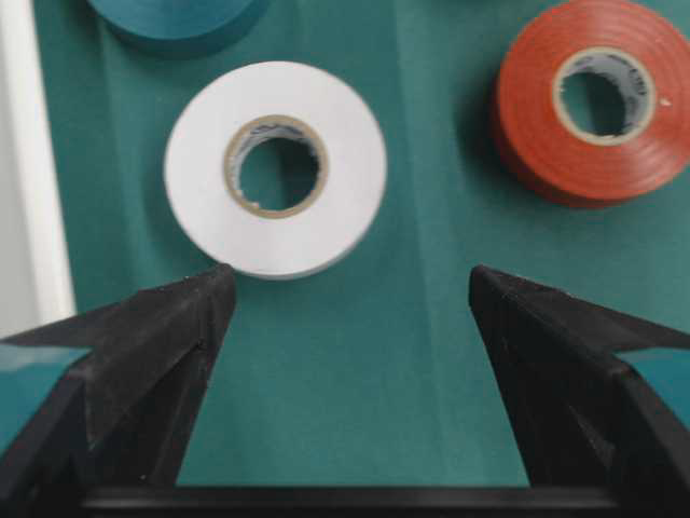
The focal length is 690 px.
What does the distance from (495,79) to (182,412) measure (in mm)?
183

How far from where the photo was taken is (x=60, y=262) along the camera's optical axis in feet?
0.68

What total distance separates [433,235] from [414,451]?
7.7cm

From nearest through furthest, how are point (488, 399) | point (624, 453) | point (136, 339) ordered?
1. point (624, 453)
2. point (136, 339)
3. point (488, 399)

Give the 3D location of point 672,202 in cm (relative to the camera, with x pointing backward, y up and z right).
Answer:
(-25.4, 1.9, 12.6)

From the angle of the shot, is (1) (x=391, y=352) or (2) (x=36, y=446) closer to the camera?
(2) (x=36, y=446)

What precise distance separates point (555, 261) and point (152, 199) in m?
0.15

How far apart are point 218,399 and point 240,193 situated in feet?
0.24

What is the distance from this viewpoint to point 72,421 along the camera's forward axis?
3.57 inches

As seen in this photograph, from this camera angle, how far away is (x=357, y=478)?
9.45 inches

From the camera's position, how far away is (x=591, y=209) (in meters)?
0.25

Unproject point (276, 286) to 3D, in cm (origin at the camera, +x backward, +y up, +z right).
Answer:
(-24.9, -1.2, -2.1)

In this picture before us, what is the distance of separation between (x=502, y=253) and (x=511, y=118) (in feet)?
0.16

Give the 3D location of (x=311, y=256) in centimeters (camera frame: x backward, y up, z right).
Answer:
(-23.2, -0.1, -0.8)

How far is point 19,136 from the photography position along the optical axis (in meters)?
0.21

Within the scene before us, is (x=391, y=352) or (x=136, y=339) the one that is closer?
(x=136, y=339)

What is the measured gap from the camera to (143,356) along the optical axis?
112 mm

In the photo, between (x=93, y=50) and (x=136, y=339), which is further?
(x=93, y=50)

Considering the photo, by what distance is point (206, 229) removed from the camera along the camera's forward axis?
9.18 inches

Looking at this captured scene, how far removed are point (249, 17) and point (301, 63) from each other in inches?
0.99

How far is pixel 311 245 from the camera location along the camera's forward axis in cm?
23.2

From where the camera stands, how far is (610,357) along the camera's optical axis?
0.323 feet

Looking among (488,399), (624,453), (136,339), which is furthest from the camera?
(488,399)
